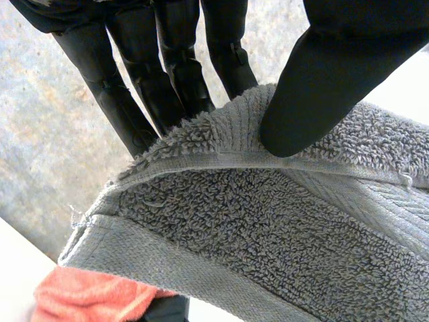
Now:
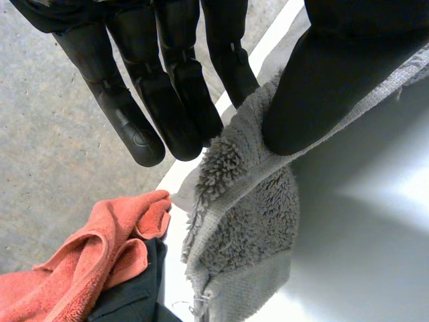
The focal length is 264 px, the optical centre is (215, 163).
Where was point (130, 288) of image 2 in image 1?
[170, 302]
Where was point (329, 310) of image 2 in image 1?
out of view
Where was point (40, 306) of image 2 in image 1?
[112, 297]
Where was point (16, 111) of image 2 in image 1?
[102, 136]
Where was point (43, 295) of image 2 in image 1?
[114, 290]
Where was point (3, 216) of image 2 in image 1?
[67, 209]
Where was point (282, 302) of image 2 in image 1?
out of view
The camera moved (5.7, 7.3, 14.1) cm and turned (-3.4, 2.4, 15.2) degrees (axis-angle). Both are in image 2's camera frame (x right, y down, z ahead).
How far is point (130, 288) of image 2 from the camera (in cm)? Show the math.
Match in image 1: (170, 302)
Lens distortion: small
With the camera's turn undone = (170, 302) rotated by (3.4, -2.4, -15.2) degrees = (195, 291)
Shift in x = 195 − 130 = 65 px
Pixels from centre = 195 − 215 = -20 px
Depth = (focal length × move right − pixels from centre × move ahead) / shift = (264 × 5.7 − (-20) × 14.1) / 65 = (1504.8 − (-282)) / 65 = 1786.8 / 65 = 27.5 cm
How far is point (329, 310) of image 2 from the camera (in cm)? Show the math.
Match in image 1: out of view, so can't triangulate
Depth ≈ 13.9 cm
